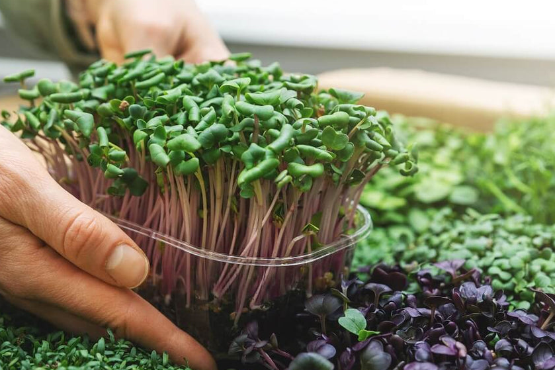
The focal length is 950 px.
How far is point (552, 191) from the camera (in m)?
0.44
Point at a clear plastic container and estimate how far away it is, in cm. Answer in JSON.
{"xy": [227, 230], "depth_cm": 34.0}
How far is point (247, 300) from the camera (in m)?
0.34
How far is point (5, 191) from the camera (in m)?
0.31
